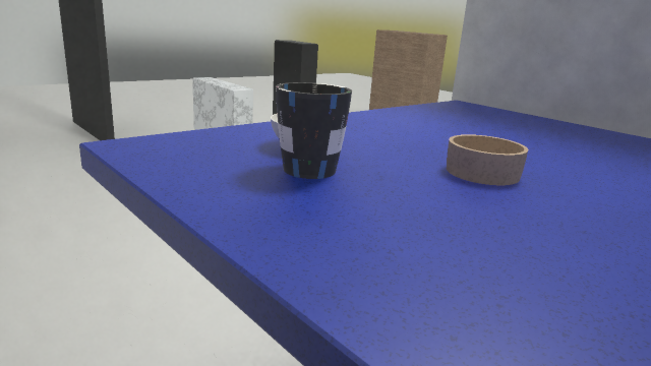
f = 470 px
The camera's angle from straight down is 70 degrees.
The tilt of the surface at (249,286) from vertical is 1 degree.
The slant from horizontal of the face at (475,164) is 88 degrees.
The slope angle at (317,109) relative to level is 85 degrees.
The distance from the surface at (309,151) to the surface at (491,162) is 17.2cm.
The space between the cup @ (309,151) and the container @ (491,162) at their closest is 11.0cm.
